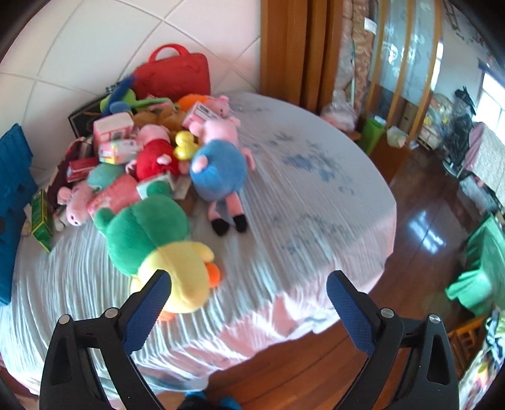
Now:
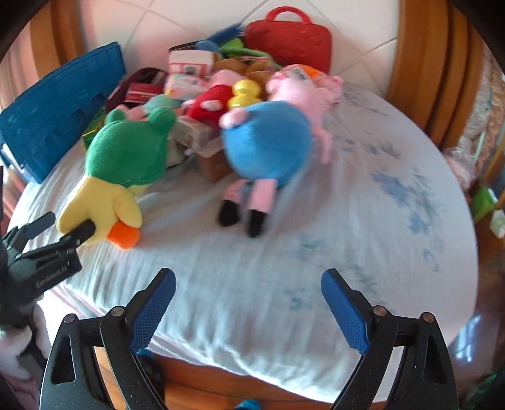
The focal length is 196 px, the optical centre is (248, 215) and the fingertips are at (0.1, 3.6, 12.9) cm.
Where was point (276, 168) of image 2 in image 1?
[236, 185]
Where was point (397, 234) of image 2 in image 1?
[319, 187]
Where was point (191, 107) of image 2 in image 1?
[145, 166]
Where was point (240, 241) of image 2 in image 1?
[240, 237]
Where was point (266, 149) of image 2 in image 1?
[227, 176]
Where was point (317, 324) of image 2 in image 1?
[309, 251]
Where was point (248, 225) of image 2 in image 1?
[236, 225]
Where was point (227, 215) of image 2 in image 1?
[220, 228]
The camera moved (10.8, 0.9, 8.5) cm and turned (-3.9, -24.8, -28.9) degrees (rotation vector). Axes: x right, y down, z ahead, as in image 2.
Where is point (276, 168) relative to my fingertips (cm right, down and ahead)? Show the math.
Match in image 1: (236, 185)
Lens distortion: small
Without the rotation = (236, 185) rotated by (3.9, 24.8, 28.9) degrees = (343, 189)
Shift in x = 343 − 276 = 67 px
Pixels from centre = 343 − 248 = 95 px
Depth = (focal length × move right − pixels from centre × move ahead) / shift = (196 × 10.8 − 95 × 8.5) / 67 = (2116.8 − 807.5) / 67 = 1309.3 / 67 = 19.5 cm
Right of the camera = (x − centre x) × depth / focal length = (276 − 248) × 19.5 / 196 = 2.8 cm
Down from the camera = (y − centre y) × depth / focal length = (168 − 215) × 19.5 / 196 = -4.7 cm
From the fingertips = (right, down, depth) − fingertips = (2.8, -4.7, 19.5) − (0.1, 3.6, 12.9) = (2.7, -8.3, 6.6) cm
Between the fingers? no
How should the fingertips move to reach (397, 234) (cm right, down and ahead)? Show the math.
Match in image 1: (319, 187)
Lens distortion: too large to triangulate
Depth ≈ 19.5 cm
Right of the camera ≈ 19.0 cm
Down from the camera ≈ 2.5 cm
From the fingertips = (right, down, depth) − fingertips = (19.0, 2.5, 19.5) − (0.1, 3.6, 12.9) = (18.9, -1.1, 6.6) cm
Between the fingers? no
